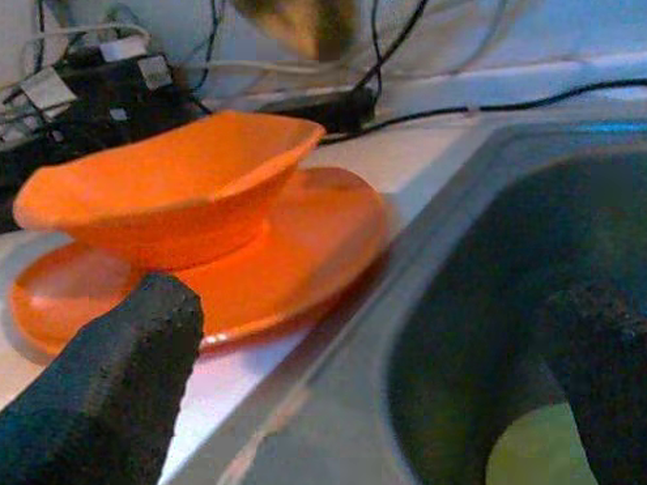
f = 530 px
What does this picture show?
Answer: It shows a gripper's view of orange dishes stacked on a counter next to a dark sink, with a tangle of cables behind them.
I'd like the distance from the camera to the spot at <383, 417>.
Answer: 19.1 cm
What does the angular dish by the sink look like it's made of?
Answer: It looks like it's made of plastic.
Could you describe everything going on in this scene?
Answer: An orange bowl with angled sides rests on an orange plate on a pale counter, right beside a dark grey sink with something yellow-green and rounded in it. Behind them, black and white cables and some dark boxy items with pale labels clutter the counter along the wall. Two dark, textured gripper fingers reach in from the lower left and right, and the picture is a bit blurry.
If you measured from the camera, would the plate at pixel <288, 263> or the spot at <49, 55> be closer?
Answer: The plate at pixel <288, 263>
